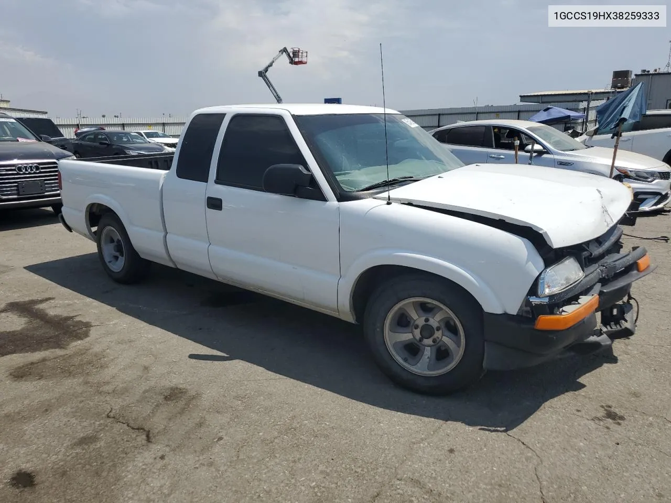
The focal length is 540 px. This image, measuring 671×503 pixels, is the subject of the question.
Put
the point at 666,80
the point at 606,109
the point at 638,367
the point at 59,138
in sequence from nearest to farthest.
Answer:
1. the point at 638,367
2. the point at 606,109
3. the point at 59,138
4. the point at 666,80

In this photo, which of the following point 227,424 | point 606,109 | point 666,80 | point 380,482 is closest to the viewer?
point 380,482

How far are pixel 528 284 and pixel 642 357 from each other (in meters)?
1.67

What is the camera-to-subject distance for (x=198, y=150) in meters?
4.74

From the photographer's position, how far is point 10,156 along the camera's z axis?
9.01 meters

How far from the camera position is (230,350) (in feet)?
13.9

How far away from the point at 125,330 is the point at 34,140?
742 cm

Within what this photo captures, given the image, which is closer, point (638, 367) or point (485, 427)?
point (485, 427)

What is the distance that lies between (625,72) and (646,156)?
349 inches

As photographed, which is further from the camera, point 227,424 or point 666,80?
point 666,80

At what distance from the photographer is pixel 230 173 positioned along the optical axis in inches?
175

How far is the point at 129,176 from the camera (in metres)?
5.39

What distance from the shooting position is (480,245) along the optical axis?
3.10 meters

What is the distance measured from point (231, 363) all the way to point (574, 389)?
2397 millimetres

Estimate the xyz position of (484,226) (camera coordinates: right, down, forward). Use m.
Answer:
(0.87, -0.15, 3.17)

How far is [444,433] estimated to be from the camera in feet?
10.1

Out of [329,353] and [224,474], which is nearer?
[224,474]

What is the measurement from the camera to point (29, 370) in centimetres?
397

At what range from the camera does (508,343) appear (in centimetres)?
309

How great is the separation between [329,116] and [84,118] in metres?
37.4

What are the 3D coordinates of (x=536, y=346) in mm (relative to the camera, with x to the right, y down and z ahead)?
(1134, 538, 3053)

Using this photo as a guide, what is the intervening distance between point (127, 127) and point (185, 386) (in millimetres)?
36840

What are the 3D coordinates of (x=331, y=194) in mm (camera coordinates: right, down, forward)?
(-27, -395, 3748)
